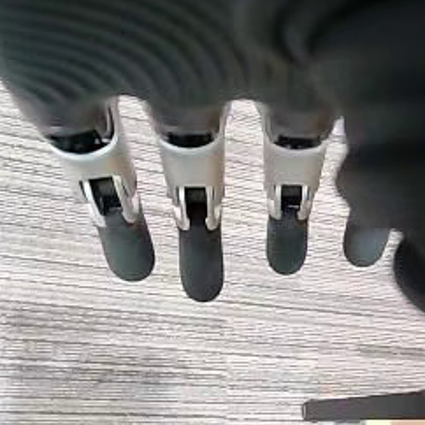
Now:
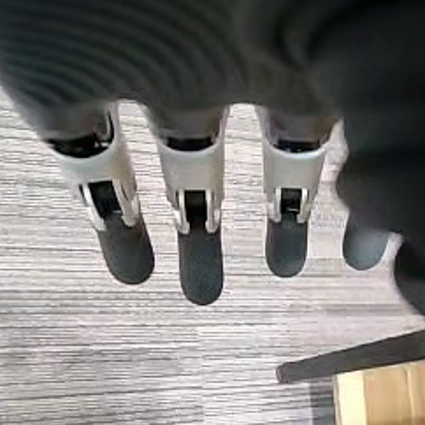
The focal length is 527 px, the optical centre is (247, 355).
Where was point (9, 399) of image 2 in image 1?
[34, 412]
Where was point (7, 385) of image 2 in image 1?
[34, 398]
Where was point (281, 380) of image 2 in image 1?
[306, 417]
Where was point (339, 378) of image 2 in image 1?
out of view
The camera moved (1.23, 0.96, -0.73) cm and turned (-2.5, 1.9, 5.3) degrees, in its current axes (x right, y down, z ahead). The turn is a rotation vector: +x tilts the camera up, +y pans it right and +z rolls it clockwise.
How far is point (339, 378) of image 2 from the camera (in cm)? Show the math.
In image 1: out of view, so can't triangulate
Estimated depth: about 53.3 cm
